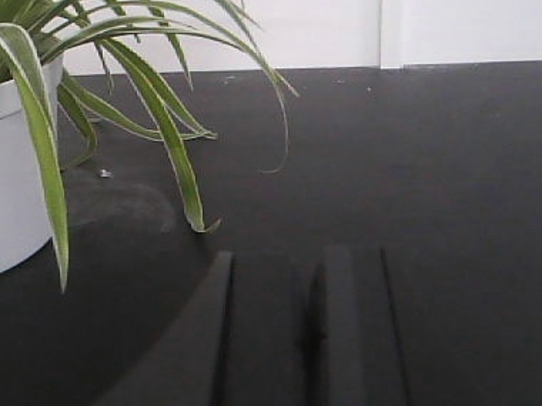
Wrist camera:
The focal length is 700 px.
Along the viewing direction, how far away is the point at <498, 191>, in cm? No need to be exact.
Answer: The camera is 54 cm from the point at <498, 191>.
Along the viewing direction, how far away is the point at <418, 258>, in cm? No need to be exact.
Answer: The camera is 46 cm from the point at <418, 258>.
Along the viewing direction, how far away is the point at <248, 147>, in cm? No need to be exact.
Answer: The camera is 63 cm from the point at <248, 147>.
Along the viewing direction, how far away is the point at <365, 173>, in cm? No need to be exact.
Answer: The camera is 58 cm from the point at <365, 173>.
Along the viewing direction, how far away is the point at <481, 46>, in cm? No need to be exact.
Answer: The camera is 82 cm from the point at <481, 46>.
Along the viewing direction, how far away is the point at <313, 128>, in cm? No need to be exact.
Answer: The camera is 66 cm from the point at <313, 128>.
